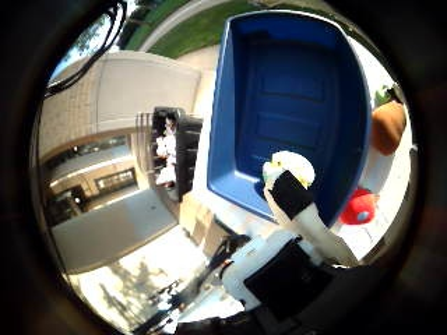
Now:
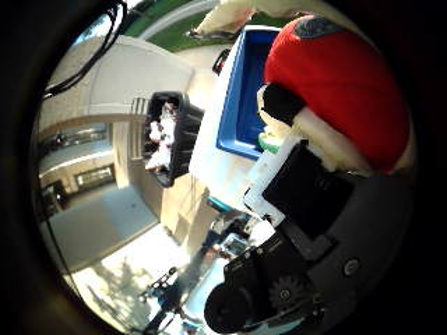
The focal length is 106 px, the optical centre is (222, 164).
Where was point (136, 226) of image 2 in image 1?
[155, 228]
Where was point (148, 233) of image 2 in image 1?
[168, 234]
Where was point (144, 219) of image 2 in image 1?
[163, 221]
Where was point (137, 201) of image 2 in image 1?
[157, 204]
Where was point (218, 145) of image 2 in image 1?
[210, 188]
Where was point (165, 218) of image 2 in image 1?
[184, 220]
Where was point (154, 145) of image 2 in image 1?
[162, 160]
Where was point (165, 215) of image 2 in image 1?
[184, 217]
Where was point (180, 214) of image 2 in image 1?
[198, 218]
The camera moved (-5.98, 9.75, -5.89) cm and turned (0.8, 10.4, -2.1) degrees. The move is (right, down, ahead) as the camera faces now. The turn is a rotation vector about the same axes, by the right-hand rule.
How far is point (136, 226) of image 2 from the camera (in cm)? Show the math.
In image 1: (155, 228)
Lens distortion: too large to triangulate
Depth ≈ 220.0 cm
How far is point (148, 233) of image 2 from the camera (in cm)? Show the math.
In image 1: (168, 234)
Lens distortion: too large to triangulate
Depth ≈ 228.1 cm
